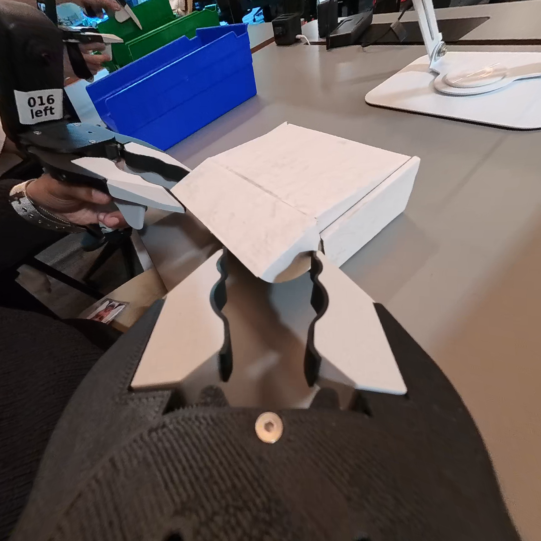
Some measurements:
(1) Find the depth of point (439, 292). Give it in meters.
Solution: 0.166 meters, roughly.
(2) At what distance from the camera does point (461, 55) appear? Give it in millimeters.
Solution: The depth is 337 millimeters.
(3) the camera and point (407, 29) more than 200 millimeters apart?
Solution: yes
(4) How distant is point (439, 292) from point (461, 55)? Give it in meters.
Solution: I get 0.409 meters.
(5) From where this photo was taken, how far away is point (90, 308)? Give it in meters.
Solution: 0.372 meters or so.
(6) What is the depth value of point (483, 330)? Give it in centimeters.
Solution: Approximately 14.6 centimeters.
